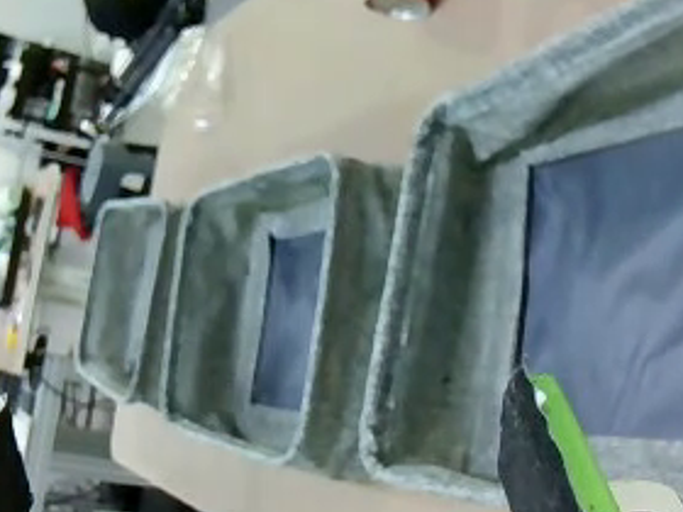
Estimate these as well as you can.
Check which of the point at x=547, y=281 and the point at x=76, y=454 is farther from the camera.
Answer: The point at x=76, y=454.
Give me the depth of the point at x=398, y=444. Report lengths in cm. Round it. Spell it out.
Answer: Fifty centimetres.
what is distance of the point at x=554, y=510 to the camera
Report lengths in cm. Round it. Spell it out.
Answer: Twelve centimetres.
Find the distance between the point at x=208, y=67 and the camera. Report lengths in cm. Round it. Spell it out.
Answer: One hundred thirteen centimetres.
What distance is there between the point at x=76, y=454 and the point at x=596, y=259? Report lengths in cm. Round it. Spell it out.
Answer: Two hundred thirty centimetres.
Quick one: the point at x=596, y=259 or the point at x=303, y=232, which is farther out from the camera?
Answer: The point at x=303, y=232.
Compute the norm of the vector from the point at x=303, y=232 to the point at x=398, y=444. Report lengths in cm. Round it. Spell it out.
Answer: Thirty-two centimetres.
